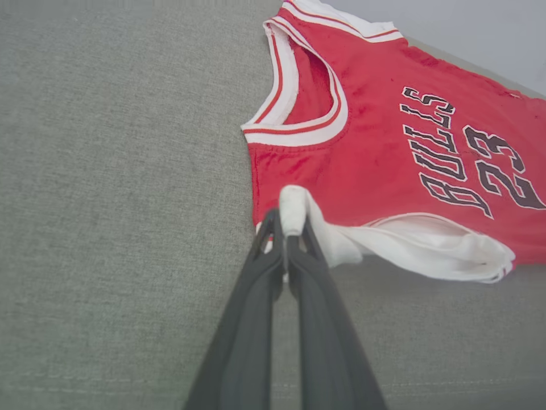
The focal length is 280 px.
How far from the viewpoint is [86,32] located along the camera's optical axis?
232 mm

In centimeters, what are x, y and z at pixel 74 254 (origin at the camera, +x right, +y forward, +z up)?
(-11.0, 16.3, -2.7)

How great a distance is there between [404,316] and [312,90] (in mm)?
205

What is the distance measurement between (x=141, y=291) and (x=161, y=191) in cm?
6.1

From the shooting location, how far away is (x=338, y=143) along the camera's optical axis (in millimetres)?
231

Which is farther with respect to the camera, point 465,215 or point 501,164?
point 501,164

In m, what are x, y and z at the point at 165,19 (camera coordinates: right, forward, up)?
(-0.102, 0.264, 0.177)

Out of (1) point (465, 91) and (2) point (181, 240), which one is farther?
(1) point (465, 91)

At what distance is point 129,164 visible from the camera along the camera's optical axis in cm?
18.7

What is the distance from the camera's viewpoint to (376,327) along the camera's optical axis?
0.18 m

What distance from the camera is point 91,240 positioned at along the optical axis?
0.547 ft

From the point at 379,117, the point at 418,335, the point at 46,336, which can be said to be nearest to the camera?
the point at 46,336

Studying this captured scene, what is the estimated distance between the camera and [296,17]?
30.6 cm

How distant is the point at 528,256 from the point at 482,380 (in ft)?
0.39

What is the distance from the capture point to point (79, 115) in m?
0.19

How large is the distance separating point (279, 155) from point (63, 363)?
6.78 inches

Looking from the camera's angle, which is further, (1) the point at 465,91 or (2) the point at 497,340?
(1) the point at 465,91

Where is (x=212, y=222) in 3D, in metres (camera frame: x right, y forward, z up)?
(-0.038, 0.185, -0.011)

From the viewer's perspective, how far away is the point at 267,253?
0.08m

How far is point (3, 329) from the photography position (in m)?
0.14

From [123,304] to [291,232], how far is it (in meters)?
0.12

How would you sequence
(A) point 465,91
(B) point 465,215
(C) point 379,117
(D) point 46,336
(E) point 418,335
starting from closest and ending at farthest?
(D) point 46,336, (E) point 418,335, (B) point 465,215, (C) point 379,117, (A) point 465,91

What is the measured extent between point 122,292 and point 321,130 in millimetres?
178
